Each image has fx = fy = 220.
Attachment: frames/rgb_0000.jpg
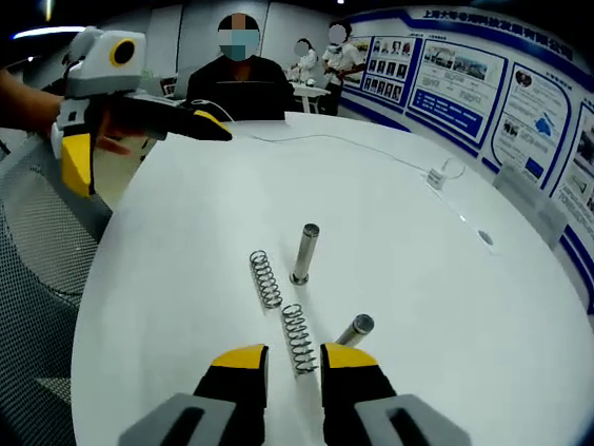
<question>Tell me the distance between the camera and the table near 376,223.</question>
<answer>27.8 centimetres</answer>
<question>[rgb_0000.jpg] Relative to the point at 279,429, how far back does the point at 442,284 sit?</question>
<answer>11.6 centimetres</answer>
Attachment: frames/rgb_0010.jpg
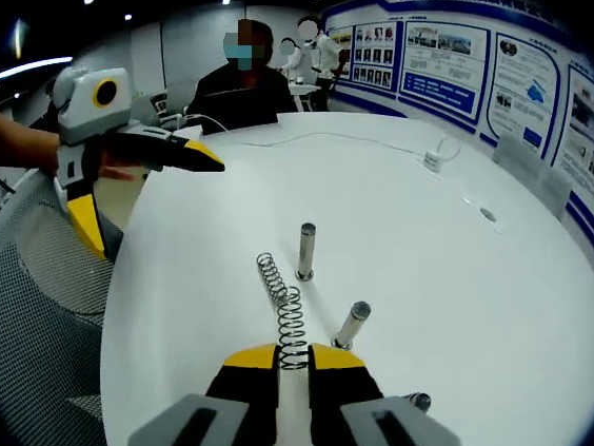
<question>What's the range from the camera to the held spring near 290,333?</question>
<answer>15.9 centimetres</answer>
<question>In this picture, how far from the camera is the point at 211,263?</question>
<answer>21.3 centimetres</answer>
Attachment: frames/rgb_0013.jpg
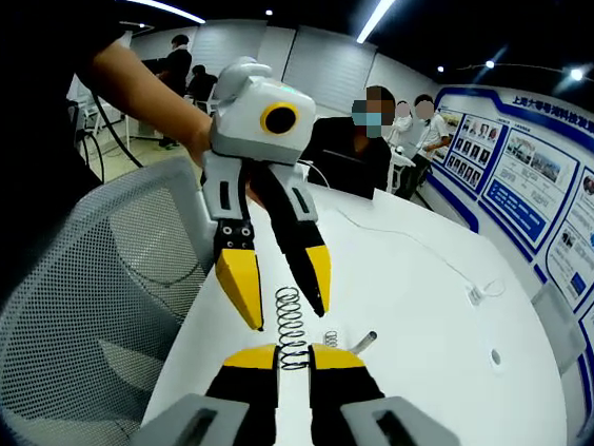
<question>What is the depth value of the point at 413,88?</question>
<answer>364.1 centimetres</answer>
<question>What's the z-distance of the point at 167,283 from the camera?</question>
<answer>26.7 centimetres</answer>
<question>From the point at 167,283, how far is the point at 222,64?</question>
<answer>522.6 centimetres</answer>
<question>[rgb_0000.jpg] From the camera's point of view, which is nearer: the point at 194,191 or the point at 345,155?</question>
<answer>the point at 194,191</answer>
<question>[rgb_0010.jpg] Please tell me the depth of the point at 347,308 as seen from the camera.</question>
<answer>17.9 centimetres</answer>
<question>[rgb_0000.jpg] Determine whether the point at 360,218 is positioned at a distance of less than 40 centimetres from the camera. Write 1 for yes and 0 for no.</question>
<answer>1</answer>
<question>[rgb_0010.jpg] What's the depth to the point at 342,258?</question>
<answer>22.3 centimetres</answer>
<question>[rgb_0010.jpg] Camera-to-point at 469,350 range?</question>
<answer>13.5 centimetres</answer>
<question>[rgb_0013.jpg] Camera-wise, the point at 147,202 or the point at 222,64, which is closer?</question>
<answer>the point at 147,202</answer>
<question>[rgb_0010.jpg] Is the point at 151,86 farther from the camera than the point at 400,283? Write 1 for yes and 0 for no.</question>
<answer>1</answer>
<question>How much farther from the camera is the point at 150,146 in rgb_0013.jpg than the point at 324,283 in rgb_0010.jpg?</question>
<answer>263.5 centimetres</answer>
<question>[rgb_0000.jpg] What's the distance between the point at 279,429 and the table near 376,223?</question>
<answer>25.3 centimetres</answer>
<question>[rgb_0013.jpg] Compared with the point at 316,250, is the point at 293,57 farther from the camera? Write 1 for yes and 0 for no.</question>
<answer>1</answer>
